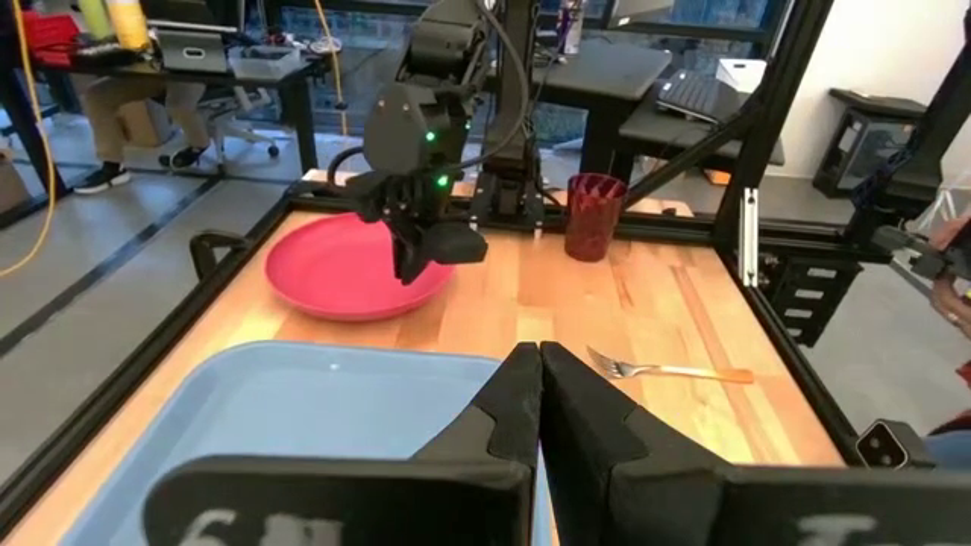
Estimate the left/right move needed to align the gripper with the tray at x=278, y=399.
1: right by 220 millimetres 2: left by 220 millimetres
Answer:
2
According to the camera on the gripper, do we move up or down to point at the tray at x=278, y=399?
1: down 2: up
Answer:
1
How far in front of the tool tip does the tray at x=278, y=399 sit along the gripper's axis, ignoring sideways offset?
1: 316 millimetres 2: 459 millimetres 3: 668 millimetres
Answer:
1
